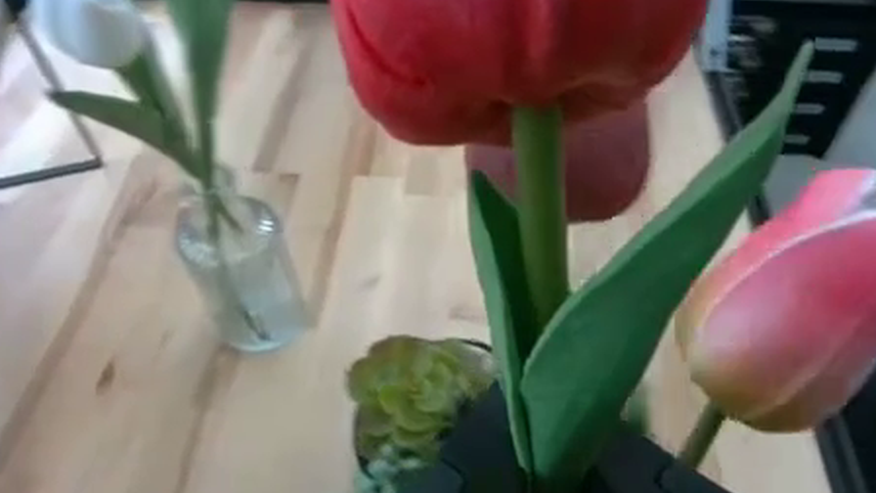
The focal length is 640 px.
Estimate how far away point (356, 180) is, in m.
0.557
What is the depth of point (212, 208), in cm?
35.5
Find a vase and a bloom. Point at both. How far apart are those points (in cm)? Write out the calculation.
Vase: at (229, 237), depth ≈ 36.9 cm
Bloom: at (495, 22), depth ≈ 6.8 cm
Gap in the image plane ≈ 14.6 cm
Depth gap = 36.9 - 6.8 = 30.1 cm
Total distance = √(gap in the image plane² + depth gap²) = √(14.6² + 30.1²) = 33.5 cm
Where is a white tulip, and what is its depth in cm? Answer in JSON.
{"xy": [87, 14], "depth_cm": 21.1}
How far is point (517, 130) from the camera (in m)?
0.078
